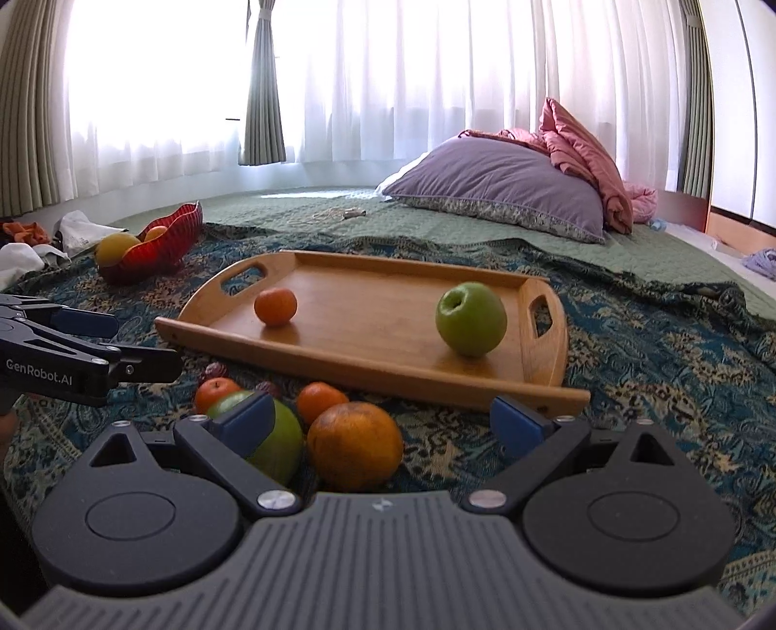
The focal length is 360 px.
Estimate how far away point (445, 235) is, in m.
0.754
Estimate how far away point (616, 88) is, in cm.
116.7
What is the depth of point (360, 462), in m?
0.164
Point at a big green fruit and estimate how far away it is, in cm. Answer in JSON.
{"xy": [279, 456], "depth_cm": 15.9}
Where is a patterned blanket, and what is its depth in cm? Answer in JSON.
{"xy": [683, 357], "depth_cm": 28.0}
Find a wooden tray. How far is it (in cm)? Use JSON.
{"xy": [362, 329], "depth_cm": 33.3}
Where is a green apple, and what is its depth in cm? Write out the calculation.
Location: (470, 313)
Edge pixels: (445, 293), (497, 345)
Span in pixels = sqrt((497 - 445)^2 + (345 - 293)^2) = 74 px
Real span: about 5.8 cm
Depth = focal length * real span / span in pixels = 360 * 5.8 / 74 = 28.2 cm
